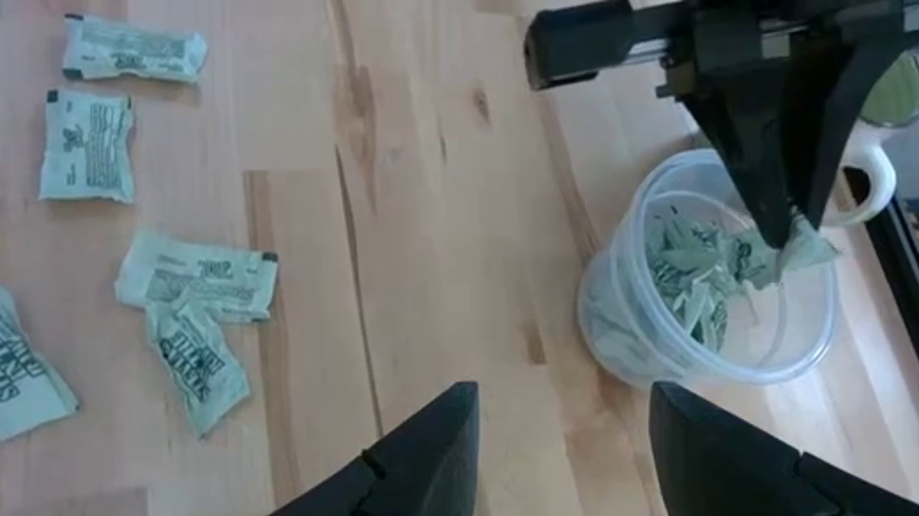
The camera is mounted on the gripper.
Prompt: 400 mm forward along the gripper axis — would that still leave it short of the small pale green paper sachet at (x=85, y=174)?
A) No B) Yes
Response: A

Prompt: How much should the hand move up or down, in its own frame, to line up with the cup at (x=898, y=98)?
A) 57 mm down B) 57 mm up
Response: B

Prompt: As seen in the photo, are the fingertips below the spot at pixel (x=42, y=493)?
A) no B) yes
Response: A

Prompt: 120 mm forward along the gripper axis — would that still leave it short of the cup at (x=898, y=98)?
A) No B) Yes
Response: B

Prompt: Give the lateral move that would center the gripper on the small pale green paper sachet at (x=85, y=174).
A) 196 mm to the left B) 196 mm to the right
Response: A

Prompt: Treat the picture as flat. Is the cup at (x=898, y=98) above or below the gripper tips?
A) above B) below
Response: A

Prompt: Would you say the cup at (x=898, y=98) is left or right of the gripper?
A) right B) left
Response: A

